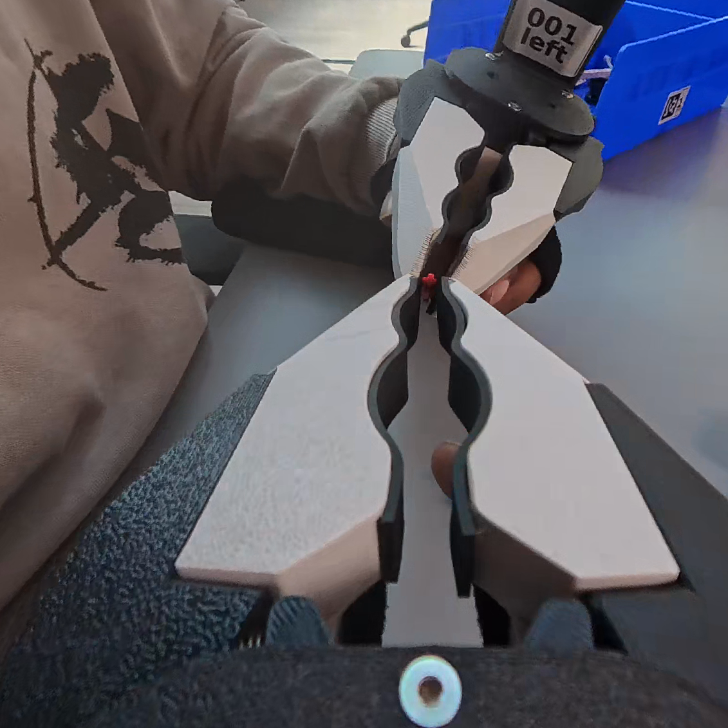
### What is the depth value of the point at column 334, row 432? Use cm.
Maybe 8.6 cm.

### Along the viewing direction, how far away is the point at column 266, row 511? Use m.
I'd say 0.075 m.

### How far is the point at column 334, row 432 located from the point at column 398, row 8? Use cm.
I'd say 434.1 cm.

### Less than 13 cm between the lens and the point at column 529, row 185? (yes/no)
No

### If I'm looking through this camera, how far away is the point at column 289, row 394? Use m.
It's 0.095 m away.

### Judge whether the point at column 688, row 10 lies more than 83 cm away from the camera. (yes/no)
No

